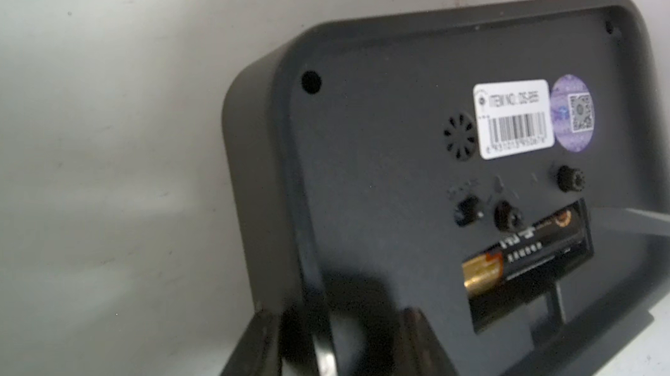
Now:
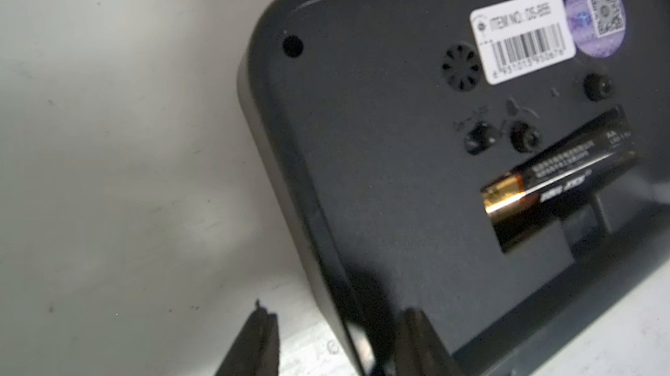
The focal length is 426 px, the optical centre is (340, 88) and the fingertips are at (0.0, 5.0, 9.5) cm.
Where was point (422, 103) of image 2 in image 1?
[422, 166]
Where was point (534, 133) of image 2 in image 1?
[517, 214]
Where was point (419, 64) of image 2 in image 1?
[424, 126]
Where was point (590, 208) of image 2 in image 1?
[550, 296]
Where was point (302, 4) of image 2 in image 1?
[328, 42]
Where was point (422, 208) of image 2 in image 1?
[413, 278]
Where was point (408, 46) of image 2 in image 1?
[417, 106]
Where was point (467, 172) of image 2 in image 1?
[453, 243]
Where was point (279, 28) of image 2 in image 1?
[303, 61]
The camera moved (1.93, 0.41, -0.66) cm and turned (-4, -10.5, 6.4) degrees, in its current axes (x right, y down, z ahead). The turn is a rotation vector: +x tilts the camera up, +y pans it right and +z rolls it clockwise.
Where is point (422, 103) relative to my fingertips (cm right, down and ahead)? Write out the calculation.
Same point in image 1: (422, 166)
Lens distortion: small
With the camera's turn undone = (422, 166) rotated by (4, 10.5, -6.4) degrees = (513, 125)
Shift in x = 513 − 422 = 91 px
Pixels from centre = 513 − 340 = 173 px
Depth = (focal length × move right − pixels from centre × move ahead) ÷ shift = (426 × 1.93 − 173 × (-0.66)) ÷ 91 = (822.18 − (-114.18)) ÷ 91 = 936.36 ÷ 91 = 10.3 cm
Right of the camera = (x − centre x) × depth ÷ focal length = (422 − 340) × 10.3 ÷ 426 = 2.0 cm
Down from the camera = (y − centre y) × depth ÷ focal length = (103 − 88) × 10.3 ÷ 426 = 0.4 cm
Offset = (right, down, depth) − fingertips = (2.0, 0.4, 10.3) − (0.0, 5.0, 9.5) = (2.0, -4.6, 0.8) cm
Would closing now pinch that exact spot? no
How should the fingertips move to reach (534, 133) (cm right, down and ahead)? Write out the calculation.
Same point in image 1: (517, 214)
Lens distortion: small
With the camera's turn undone = (517, 214) rotated by (4, 10.5, -6.4) degrees = (626, 167)
Shift in x = 626 − 534 = 92 px
Pixels from centre = 626 − 340 = 286 px
Depth = (focal length × move right − pixels from centre × move ahead) ÷ shift = (426 × 1.93 − 286 × (-0.66)) ÷ 92 = (822.18 − (-188.76)) ÷ 92 = 1010.94 ÷ 92 = 11.0 cm
Right of the camera = (x − centre x) × depth ÷ focal length = (534 − 340) × 11.0 ÷ 426 = 5.0 cm
Down from the camera = (y − centre y) × depth ÷ focal length = (133 − 88) × 11.0 ÷ 426 = 1.2 cm
Offset = (right, down, depth) − fingertips = (5.0, 1.2, 11.0) − (0.0, 5.0, 9.5) = (5.0, -3.8, 1.5) cm
Would closing now pinch that exact spot? no
